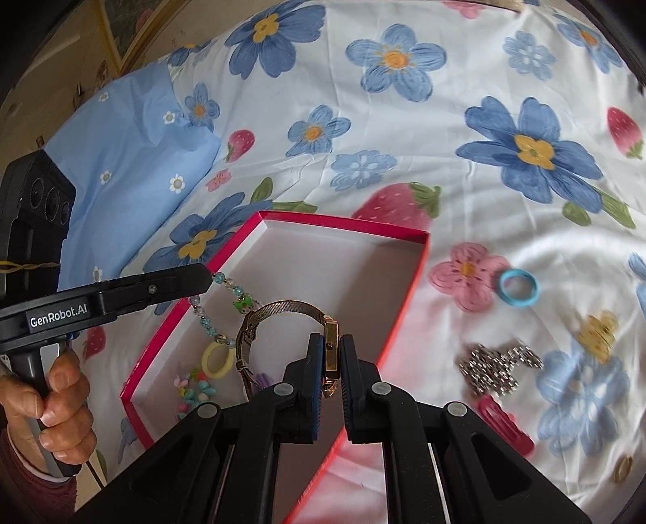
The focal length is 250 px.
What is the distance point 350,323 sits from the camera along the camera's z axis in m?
0.20

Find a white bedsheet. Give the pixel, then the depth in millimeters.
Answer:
[444, 193], 281 millimeters

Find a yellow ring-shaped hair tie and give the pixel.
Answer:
(215, 358)

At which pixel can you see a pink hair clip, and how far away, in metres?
(504, 423), 0.111 metres

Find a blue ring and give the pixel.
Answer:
(518,288)

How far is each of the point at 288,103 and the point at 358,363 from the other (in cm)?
55.7

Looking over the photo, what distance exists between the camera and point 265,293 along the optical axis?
0.805ft

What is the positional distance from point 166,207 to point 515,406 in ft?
2.40

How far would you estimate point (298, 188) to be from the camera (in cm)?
40.8

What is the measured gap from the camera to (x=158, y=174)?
49.9 centimetres

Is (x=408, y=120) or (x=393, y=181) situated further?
(x=408, y=120)

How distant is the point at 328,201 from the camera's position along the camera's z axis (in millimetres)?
366

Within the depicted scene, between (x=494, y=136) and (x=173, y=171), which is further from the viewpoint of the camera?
(x=173, y=171)

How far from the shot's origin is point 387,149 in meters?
0.38

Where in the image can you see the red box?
(408, 290)

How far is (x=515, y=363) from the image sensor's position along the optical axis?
13.9 cm

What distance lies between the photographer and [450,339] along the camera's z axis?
175 mm

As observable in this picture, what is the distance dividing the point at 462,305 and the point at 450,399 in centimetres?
8.5

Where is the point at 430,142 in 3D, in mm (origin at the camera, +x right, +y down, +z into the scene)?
(177, -230, 358)

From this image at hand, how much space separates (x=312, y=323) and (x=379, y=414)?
0.460ft

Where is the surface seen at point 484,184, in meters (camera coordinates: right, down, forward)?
(0.209, -0.122, 0.268)

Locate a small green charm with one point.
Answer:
(244, 302)

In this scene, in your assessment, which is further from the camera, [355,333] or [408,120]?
[408,120]
